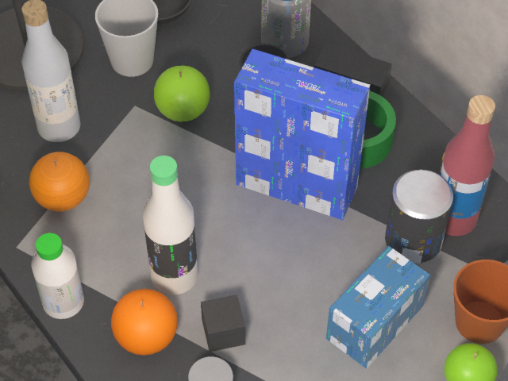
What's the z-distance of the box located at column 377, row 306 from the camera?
140 centimeters
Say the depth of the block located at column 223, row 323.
143 centimeters
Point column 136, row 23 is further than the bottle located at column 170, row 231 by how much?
32 centimeters
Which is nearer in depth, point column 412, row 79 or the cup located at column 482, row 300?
the cup located at column 482, row 300
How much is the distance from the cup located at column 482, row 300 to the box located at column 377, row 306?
16 centimeters
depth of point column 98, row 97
169 centimeters
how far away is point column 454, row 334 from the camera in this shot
147 centimeters
